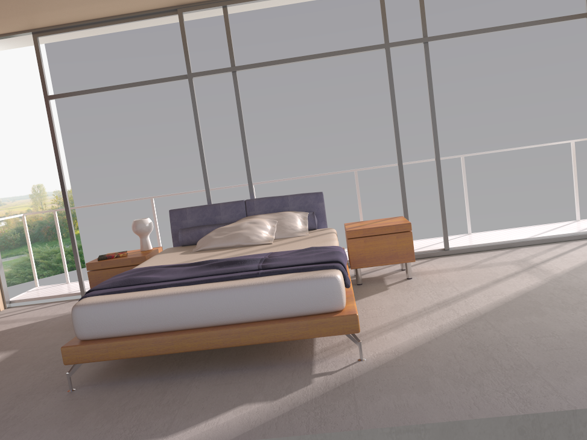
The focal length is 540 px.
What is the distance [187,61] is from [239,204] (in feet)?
5.71

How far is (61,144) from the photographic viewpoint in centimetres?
2390

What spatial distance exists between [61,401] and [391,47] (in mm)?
4668

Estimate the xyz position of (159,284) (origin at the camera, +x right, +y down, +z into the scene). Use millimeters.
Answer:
(-930, 451, 3705)

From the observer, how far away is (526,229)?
658cm

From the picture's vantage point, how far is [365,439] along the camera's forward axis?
2.56 metres

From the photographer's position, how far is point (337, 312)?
345 cm

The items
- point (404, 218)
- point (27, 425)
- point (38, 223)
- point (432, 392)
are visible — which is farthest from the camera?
point (38, 223)

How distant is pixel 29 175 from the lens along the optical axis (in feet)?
75.0

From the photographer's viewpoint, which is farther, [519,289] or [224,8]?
[224,8]

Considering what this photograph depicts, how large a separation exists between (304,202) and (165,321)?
253cm

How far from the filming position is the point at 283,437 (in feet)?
8.48

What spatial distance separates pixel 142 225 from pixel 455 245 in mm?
3531

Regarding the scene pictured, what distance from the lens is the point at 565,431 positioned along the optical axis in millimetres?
2501

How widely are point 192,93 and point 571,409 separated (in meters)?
4.87

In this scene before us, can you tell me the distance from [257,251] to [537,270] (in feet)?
8.49

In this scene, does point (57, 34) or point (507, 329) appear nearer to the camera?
point (507, 329)

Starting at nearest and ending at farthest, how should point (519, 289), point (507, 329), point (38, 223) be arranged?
point (507, 329)
point (519, 289)
point (38, 223)

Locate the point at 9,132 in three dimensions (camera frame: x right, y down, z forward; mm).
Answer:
(-11873, -3640, 22307)

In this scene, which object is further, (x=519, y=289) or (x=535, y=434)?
(x=519, y=289)

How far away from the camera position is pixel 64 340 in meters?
4.75

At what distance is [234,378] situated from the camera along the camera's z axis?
11.1 feet

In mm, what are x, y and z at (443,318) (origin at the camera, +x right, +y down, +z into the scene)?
(1118, 735, 3984)
